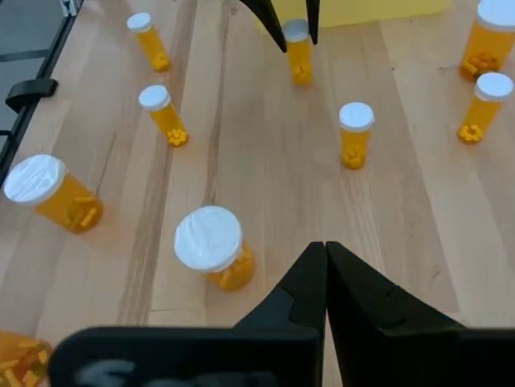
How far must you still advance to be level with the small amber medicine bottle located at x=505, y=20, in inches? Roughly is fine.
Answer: 9 inches in the pointing direction.
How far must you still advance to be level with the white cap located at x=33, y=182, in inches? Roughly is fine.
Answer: 6 inches in the pointing direction.
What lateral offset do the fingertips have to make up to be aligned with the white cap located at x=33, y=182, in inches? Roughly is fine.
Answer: That's 8 inches to the left.
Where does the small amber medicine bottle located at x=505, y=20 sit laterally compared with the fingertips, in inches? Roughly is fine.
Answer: Estimate: 7 inches to the right.
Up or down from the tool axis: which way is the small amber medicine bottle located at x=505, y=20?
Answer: You'd move up.
